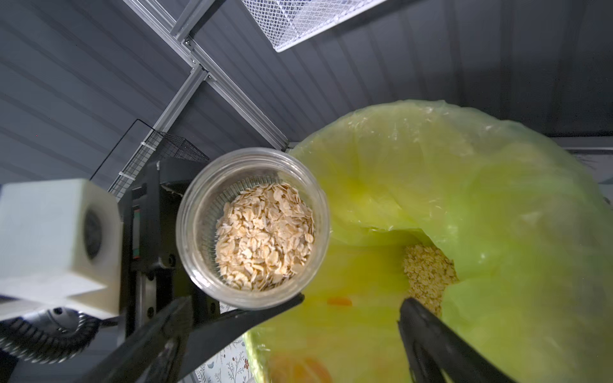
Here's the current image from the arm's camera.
Relative to my fingers, the squat wide jar seen at 254,229 is on my left.
For the fingertips to be even with the squat wide jar seen at 254,229, the arm must advance 1.6 inches.
